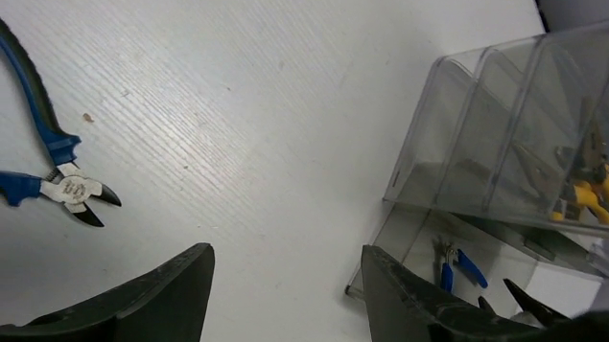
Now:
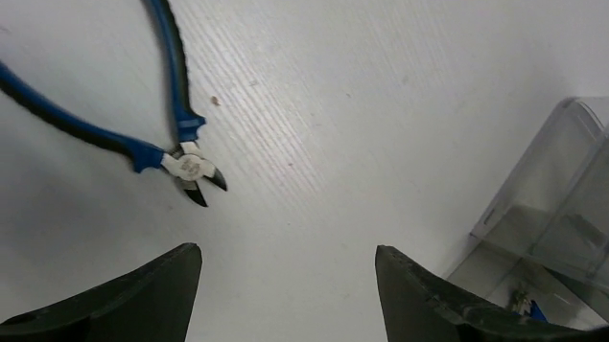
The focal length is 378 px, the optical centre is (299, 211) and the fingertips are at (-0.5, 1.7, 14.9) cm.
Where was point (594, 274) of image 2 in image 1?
[487, 207]
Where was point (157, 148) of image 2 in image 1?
[32, 176]
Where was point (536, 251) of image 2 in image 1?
[440, 200]
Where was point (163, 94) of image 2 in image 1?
[24, 118]
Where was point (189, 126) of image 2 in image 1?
[62, 147]
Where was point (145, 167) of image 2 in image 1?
[21, 198]
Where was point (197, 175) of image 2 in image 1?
[83, 196]
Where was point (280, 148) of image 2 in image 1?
[171, 153]
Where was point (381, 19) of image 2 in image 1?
[243, 10]
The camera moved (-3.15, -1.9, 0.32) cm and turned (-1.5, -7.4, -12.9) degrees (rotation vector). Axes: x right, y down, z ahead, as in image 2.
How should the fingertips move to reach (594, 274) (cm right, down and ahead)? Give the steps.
Match in image 1: (487, 207)
Lens distortion: small
With the camera's turn undone = (487, 207) rotated by (1.5, 7.4, 12.9) degrees = (549, 248)
Parallax in x = 549 - 594 = -45 px
Pixels from centre = 549 - 299 = 250 px
Depth = (focal length * move right - pixels from centre * move ahead) / parallax = (378 * (-3.15) - 250 * 0.32) / (-45) = (-1190.7 - 80) / (-45) = -1270.7 / (-45) = 28.2 cm
Right of the camera: about 22.3 cm
Down from the camera: about 4.8 cm
Offset = (right, down, depth) - fingertips = (22.3, 4.8, 28.2) - (-0.5, 1.7, 14.9) = (22.8, 3.1, 13.3) cm
If I closed now, would that point be between the fingertips? no
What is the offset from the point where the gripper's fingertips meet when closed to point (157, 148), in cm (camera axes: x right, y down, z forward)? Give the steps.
Match in image 1: (32, 176)
Lens distortion: small
With the camera's turn undone = (32, 176) rotated by (1.5, 7.4, 12.9) degrees = (112, 120)
Parallax in x = 112 - 157 = -45 px
Pixels from centre = 112 - 299 = -187 px
Depth = (focal length * move right - pixels from centre * move ahead) / parallax = (378 * (-3.15) - (-187) * 0.32) / (-45) = (-1190.7 - (-59.84)) / (-45) = -1130.86 / (-45) = 25.1 cm
Right of the camera = (x - centre x) * depth / focal length = (157 - 299) * 25.1 / 378 = -9.4 cm
Down from the camera = (y - centre y) * depth / focal length = (148 - 211) * 25.1 / 378 = -4.2 cm
Offset = (right, down, depth) - fingertips = (-9.4, -4.2, 25.1) - (-0.5, 1.7, 14.9) = (-8.9, -5.9, 10.2) cm
If I closed now, would that point be between the fingertips? no
